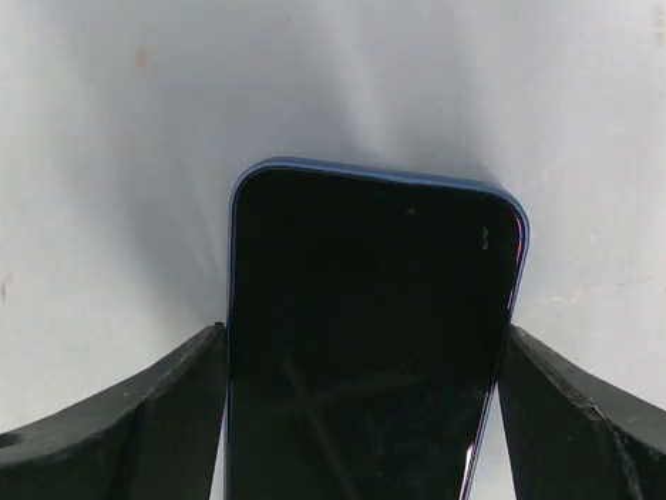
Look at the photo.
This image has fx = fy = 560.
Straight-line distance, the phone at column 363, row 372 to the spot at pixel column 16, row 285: 0.101 m.
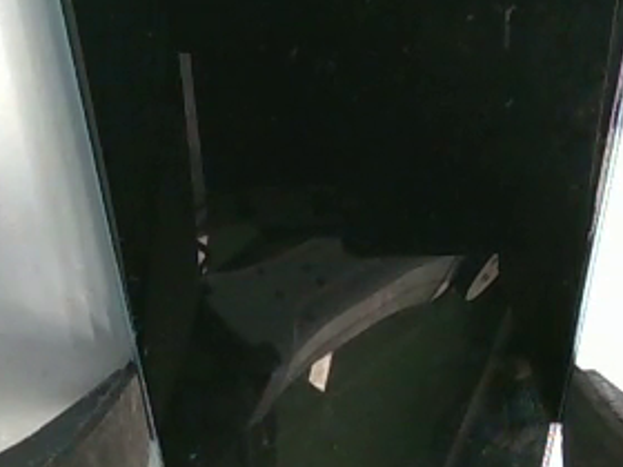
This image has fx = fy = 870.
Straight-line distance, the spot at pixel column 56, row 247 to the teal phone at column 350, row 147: 0.046 m.
